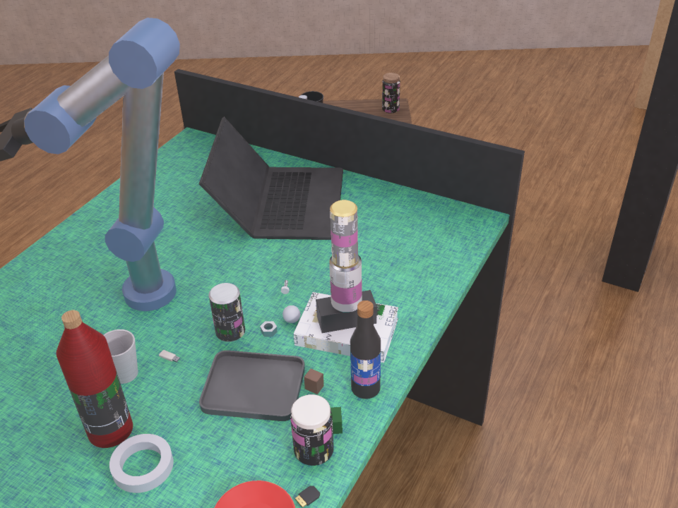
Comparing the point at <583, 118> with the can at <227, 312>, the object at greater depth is the point at <583, 118>.
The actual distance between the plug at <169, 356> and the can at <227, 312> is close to 16cm.
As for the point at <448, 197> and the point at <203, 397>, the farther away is the point at <448, 197>.
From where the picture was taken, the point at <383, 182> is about 213cm away.
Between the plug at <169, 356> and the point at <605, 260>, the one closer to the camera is the plug at <169, 356>.
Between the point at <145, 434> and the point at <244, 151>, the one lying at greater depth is the point at <244, 151>.
